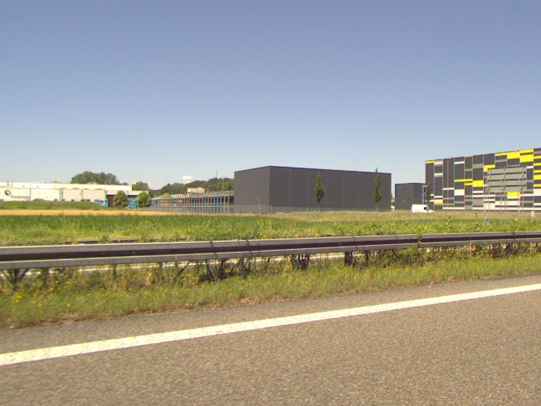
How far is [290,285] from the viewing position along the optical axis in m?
7.11

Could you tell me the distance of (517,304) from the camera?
244 inches

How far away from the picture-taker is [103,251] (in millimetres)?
6824

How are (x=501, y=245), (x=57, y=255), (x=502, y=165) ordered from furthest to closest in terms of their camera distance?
(x=502, y=165), (x=501, y=245), (x=57, y=255)

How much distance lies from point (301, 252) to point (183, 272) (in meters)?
2.45

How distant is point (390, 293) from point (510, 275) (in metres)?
3.25

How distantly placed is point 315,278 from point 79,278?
3.76 m

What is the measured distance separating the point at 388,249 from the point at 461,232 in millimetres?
2268

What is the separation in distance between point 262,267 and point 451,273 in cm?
375

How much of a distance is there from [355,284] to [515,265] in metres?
4.61

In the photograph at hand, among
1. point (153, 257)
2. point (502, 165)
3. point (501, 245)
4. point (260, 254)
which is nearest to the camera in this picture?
point (153, 257)

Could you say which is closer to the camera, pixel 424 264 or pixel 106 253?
pixel 106 253

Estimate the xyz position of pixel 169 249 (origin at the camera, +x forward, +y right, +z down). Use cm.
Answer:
(732, -164, 73)

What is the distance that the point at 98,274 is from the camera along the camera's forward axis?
704cm

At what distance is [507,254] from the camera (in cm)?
1078

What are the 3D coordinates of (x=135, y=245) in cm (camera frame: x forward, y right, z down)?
(703, -211, 63)

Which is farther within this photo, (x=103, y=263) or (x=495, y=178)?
(x=495, y=178)

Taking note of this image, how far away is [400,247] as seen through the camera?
375 inches

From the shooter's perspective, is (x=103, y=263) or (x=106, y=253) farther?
(x=103, y=263)

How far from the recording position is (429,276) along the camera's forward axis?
8.45 m

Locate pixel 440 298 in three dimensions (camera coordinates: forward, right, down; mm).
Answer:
(6514, 2574, 1385)

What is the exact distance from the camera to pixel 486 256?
1047cm

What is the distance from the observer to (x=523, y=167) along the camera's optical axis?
141 feet
